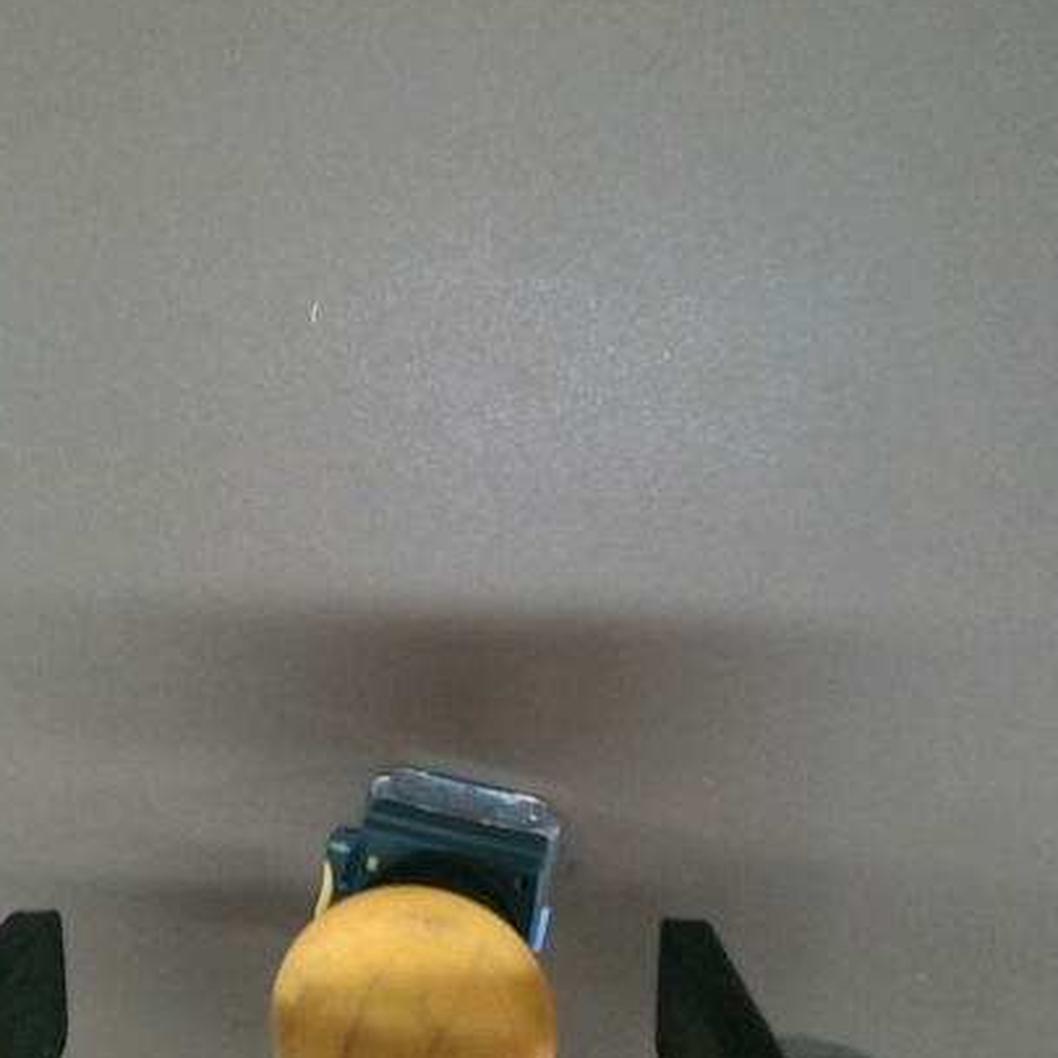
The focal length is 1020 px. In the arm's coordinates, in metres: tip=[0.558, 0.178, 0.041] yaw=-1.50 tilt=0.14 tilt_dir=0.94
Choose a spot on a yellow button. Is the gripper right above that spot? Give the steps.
Yellow button: at (414, 1033)
Where the gripper would land: (371, 944)
Error right in the picture: about 0.010 m
Error up in the picture: about -0.001 m
Picture right, in the arm's axes = (cos(yaw), sin(yaw)) = (cos(-1.50), sin(-1.50)) = (0.071, -0.997)
Picture up, in the arm's axes = (-sin(yaw), cos(yaw)) = (0.997, 0.071)
Move = error right * picture right + error up * picture up = 0.010 * (0.071, -0.997) + (-0.001) * (0.997, 0.071) = (0.000, -0.010) m
Target = tip + move = (0.558, 0.178) + (0.000, -0.010) = (0.558, 0.168) m
Distance to move = sqrt(0.000^2 + (-0.010)^2) = 0.010 m
Lined up (within 0.02 m)? 0.010 < 0.02, so yes
